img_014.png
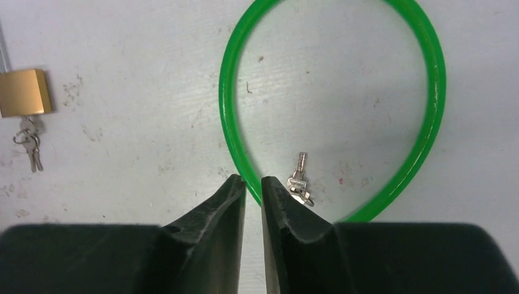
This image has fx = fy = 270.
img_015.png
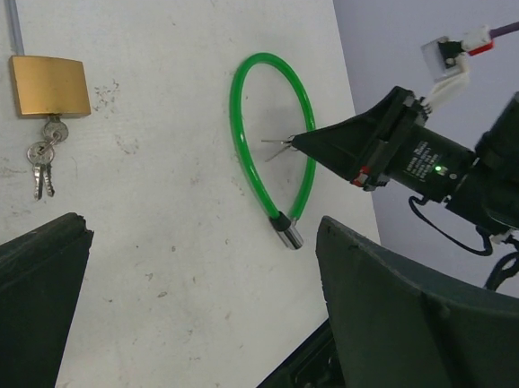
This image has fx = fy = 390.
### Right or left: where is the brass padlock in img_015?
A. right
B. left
B

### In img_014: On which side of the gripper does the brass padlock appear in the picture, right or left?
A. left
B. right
A

